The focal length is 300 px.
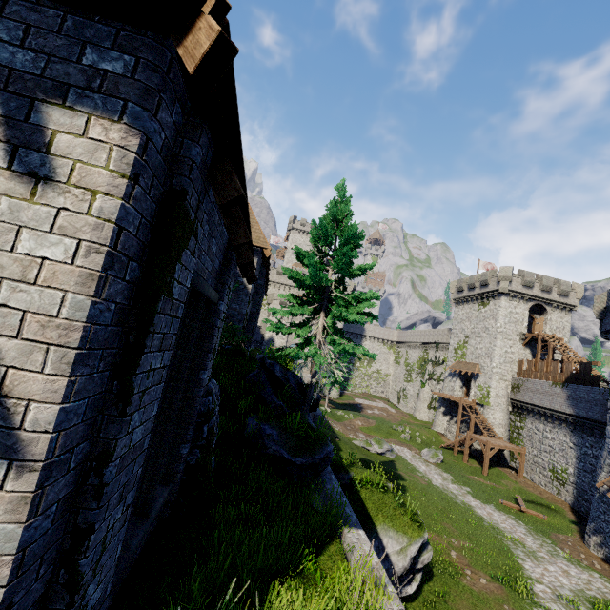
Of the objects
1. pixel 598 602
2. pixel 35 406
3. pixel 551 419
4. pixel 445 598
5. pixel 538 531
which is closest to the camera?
pixel 35 406

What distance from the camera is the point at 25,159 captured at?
2.16m

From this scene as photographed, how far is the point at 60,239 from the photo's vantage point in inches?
84.2

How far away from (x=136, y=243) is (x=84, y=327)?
0.81 metres

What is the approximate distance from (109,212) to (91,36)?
4.54 feet

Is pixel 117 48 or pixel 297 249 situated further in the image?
pixel 297 249

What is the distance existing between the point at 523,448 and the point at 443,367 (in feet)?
70.8

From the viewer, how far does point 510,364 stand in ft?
121

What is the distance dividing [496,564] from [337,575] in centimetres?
1644

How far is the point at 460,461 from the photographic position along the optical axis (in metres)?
32.9

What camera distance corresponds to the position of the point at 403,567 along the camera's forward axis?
10.2 m

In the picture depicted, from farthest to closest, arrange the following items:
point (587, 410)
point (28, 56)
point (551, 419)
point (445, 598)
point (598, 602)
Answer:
point (551, 419) > point (587, 410) > point (598, 602) > point (445, 598) > point (28, 56)

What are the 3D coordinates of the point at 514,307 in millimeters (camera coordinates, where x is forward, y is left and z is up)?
(37875, -25980, -296)

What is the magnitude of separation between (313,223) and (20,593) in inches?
485

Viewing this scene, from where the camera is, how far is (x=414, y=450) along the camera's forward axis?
3459 centimetres

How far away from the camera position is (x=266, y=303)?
60.4m

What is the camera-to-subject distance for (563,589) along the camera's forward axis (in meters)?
14.9

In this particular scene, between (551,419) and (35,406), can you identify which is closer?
(35,406)

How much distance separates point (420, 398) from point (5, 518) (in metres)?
59.4

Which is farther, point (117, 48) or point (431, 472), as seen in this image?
point (431, 472)

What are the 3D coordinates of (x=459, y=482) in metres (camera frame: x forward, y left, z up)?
(26.97, -13.70, -15.72)

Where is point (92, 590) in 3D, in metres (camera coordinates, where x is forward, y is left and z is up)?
(2.76, 1.92, -2.58)

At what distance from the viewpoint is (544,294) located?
125 feet
